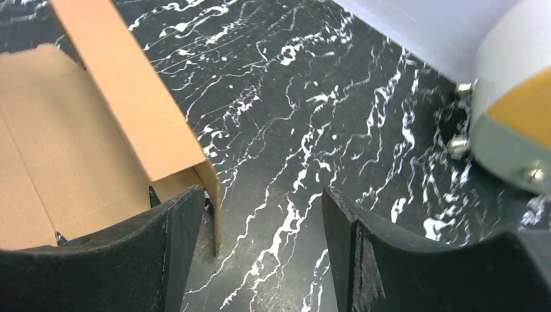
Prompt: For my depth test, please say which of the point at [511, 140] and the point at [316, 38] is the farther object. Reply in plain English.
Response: The point at [316, 38] sits farther back.

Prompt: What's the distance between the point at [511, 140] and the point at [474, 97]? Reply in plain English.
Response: Just about 7.8 cm.

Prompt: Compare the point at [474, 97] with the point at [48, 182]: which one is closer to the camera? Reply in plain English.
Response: Pretty sure it's the point at [48, 182].

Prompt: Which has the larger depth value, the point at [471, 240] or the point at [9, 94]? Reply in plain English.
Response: The point at [471, 240] lies farther out.

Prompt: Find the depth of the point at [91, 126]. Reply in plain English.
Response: 31.1 cm, roughly.

